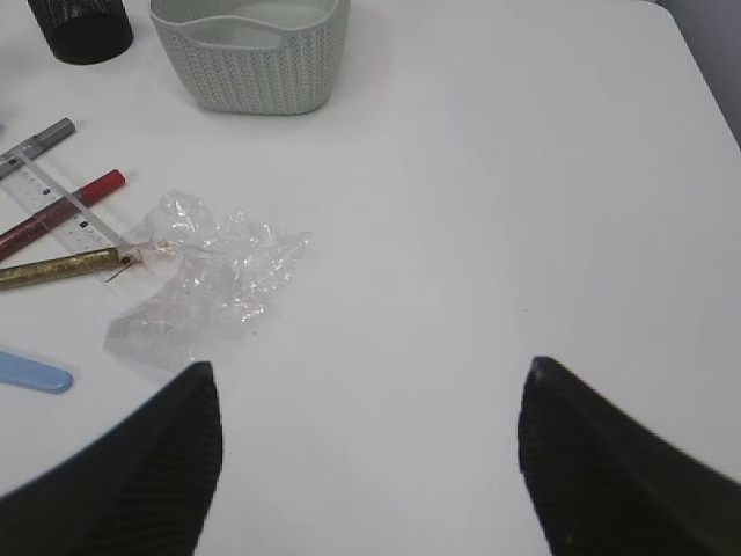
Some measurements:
**Which word, left or right, makes 'the gold glue tube is not to the ___ of the gripper' true from the camera's view?**
right

**Is the gold glue tube in the direction the gripper goes when it moves right in the camera image?**
no

